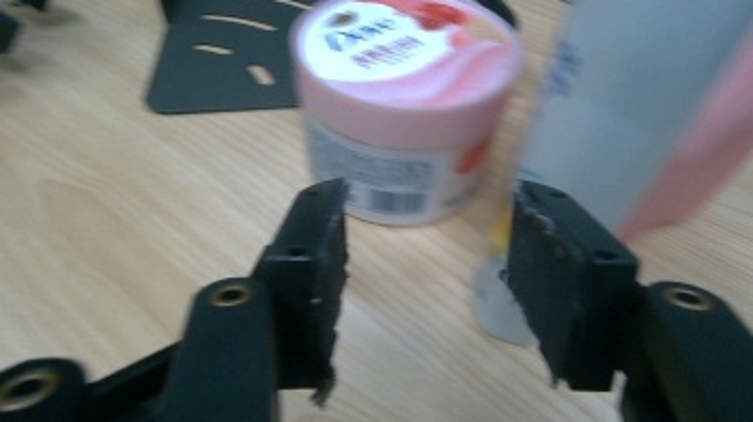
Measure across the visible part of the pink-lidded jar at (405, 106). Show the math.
Physical size ~ 8.1 cm
Opposite edges: (302, 106), (504, 106)
Size in the image = 504 - 302 = 202 px
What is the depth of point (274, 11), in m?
0.345
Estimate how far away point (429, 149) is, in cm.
18.2
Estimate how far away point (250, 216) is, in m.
0.221
